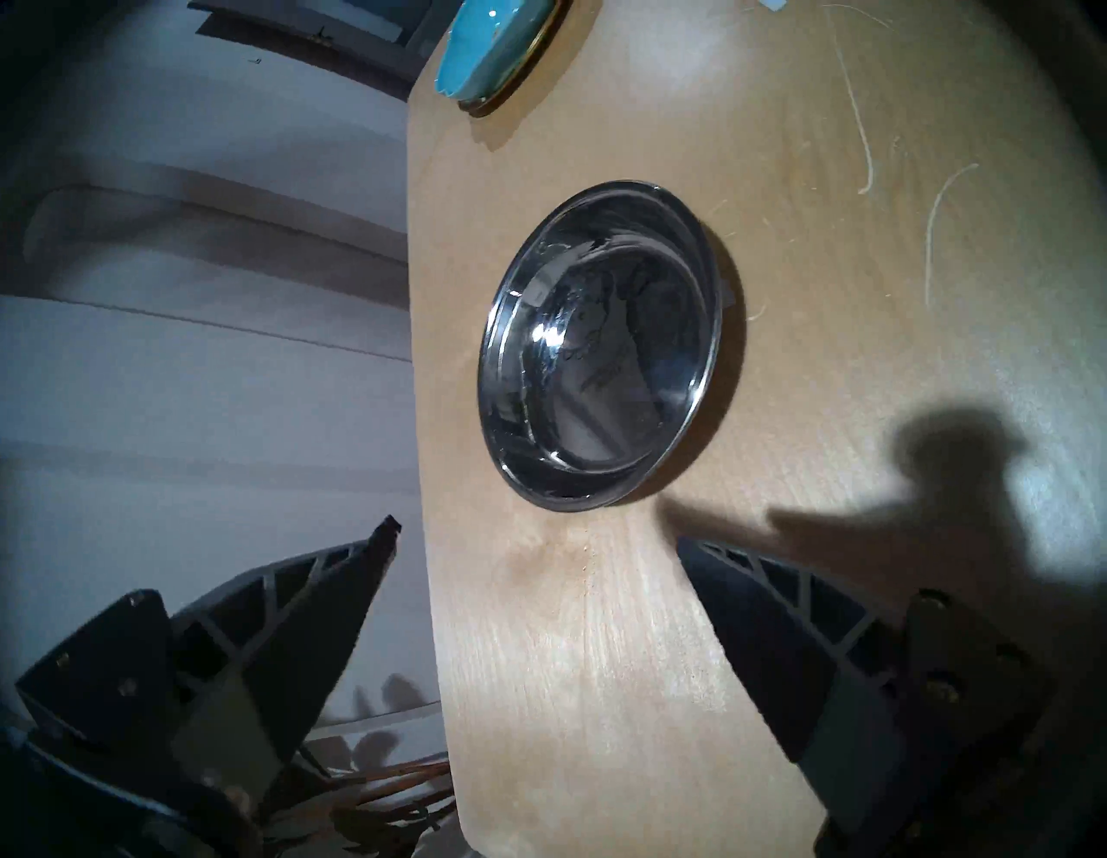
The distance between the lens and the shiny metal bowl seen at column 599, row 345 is 11.2 in.
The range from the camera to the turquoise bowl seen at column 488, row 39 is 19.4 in.
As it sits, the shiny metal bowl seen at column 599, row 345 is 1.5 in tall.
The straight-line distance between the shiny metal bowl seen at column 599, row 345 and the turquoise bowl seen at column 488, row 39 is 20.8 in.
